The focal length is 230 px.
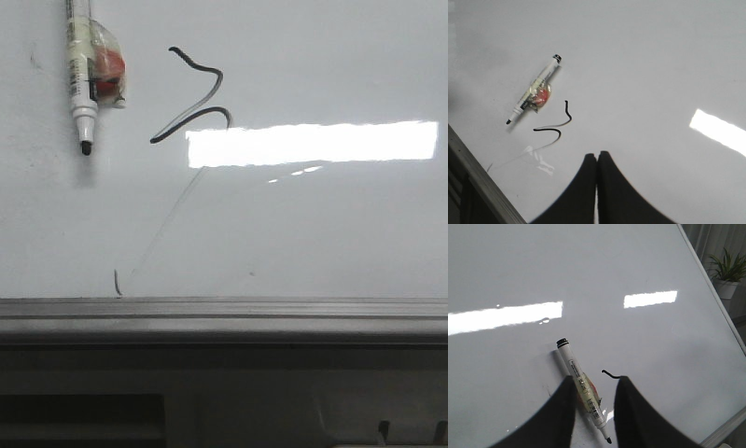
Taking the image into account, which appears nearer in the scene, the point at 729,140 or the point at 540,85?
the point at 729,140

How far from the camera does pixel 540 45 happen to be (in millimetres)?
433

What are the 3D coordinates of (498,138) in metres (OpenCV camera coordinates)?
(-0.158, 0.049, 0.362)

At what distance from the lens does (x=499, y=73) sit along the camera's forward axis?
428mm

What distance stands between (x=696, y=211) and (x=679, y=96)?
0.465 ft

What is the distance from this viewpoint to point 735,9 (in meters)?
0.351

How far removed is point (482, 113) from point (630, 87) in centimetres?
25.6

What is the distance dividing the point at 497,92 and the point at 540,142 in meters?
0.141

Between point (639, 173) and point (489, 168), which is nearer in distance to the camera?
point (639, 173)

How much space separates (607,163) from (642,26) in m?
0.336

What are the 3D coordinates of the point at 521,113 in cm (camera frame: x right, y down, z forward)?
(-12.6, 1.0, 37.1)

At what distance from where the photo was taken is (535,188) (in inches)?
12.10

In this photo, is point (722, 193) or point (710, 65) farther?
point (710, 65)

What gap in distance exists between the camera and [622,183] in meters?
0.084

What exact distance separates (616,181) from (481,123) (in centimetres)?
36.3

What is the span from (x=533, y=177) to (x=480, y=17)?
0.415 metres

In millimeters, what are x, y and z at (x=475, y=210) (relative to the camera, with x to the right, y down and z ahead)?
(-173, 144, 322)

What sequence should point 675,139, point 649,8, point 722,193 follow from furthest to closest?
point 649,8
point 675,139
point 722,193

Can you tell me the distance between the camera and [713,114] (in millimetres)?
288

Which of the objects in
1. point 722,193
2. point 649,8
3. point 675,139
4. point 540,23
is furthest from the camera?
point 540,23

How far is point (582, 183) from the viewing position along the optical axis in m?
0.083

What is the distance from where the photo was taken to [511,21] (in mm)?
491

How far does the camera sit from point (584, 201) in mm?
72
